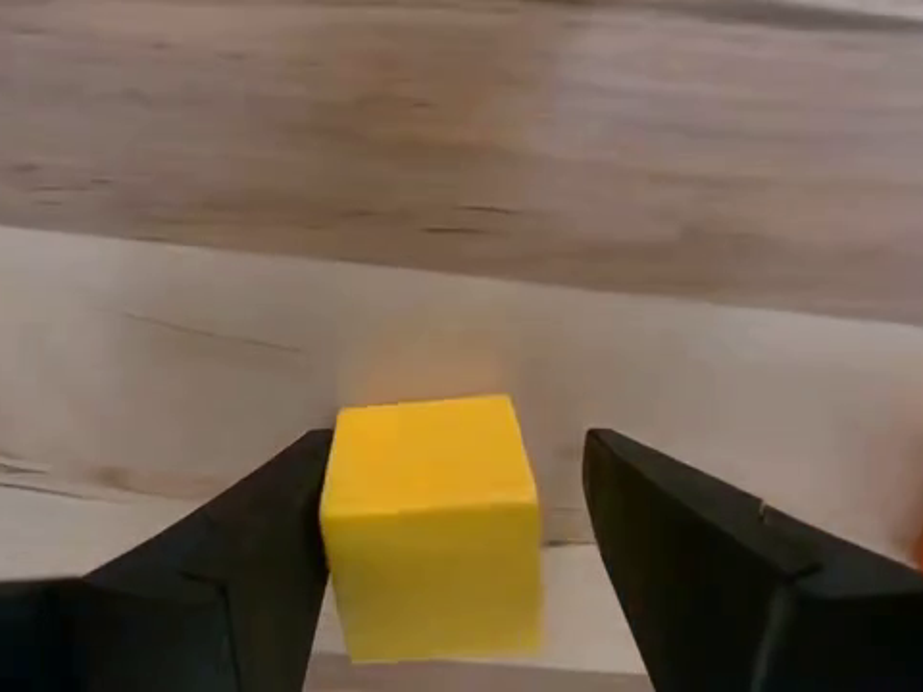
Measured sideways from the fingers, the position of the yellow block at 427,519 is 8mm left.
The yellow block at 427,519 sits 83mm from the camera.
